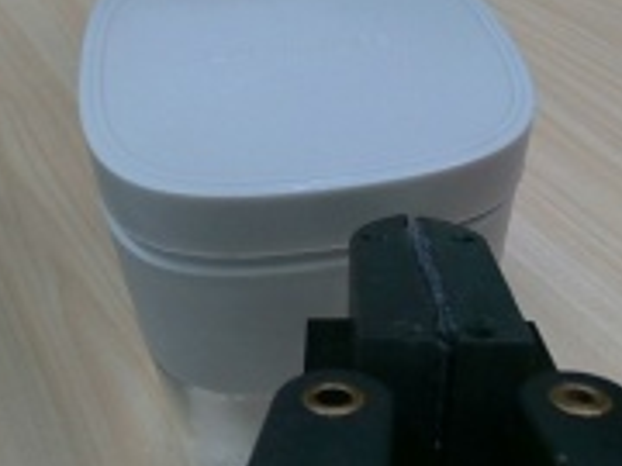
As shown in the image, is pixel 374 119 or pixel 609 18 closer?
pixel 374 119

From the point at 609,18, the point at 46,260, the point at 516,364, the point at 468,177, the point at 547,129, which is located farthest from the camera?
the point at 609,18

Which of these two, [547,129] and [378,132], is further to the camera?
[547,129]

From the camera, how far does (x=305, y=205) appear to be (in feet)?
0.301

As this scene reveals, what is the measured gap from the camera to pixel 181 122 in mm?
99

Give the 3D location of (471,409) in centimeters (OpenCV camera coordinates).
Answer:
(1.6, 1.8, 7.4)

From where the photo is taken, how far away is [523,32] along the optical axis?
13.37 inches

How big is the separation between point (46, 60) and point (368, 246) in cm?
28.2

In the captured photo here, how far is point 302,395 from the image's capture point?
70 millimetres

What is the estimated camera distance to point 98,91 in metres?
0.105

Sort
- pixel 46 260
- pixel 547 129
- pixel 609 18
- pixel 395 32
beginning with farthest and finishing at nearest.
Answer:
pixel 609 18, pixel 547 129, pixel 46 260, pixel 395 32

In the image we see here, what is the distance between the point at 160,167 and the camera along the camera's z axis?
9.2 centimetres

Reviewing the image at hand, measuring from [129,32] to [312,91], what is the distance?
0.118 ft

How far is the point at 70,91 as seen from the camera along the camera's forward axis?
318mm

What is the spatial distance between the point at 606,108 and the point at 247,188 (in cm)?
25.1

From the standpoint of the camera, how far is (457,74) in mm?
108

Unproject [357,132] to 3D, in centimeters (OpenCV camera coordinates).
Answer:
(0.6, -1.3, 9.7)

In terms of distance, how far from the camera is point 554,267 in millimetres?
245

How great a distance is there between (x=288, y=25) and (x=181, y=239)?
49mm

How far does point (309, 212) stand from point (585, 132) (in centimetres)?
23.0

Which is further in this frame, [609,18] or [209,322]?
[609,18]

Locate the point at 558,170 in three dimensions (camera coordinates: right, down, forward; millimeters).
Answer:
(93, -23, 277)

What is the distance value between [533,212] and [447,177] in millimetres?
179
